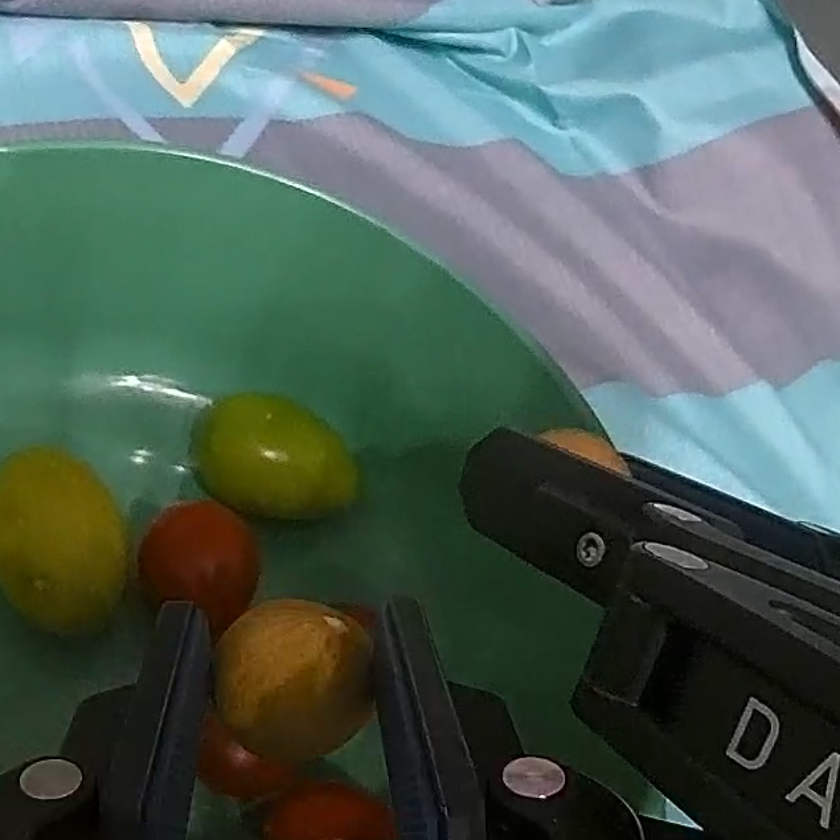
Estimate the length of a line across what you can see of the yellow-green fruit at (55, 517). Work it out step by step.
Physical size: about 4.2 cm
Edges: (55, 447), (55, 632)
Size in the image = 632 - 447 = 185 px
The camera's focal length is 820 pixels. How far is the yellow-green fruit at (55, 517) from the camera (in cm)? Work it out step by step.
Distance = focal length * physical size / size in the image = 820 * 4.2 / 185 = 18.6 cm
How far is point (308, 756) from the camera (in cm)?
12.2
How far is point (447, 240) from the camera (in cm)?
33.7
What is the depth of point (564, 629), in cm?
17.6
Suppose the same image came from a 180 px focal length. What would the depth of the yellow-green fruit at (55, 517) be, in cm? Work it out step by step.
Distance = focal length * physical size / size in the image = 180 * 4.2 / 185 = 4.1 cm
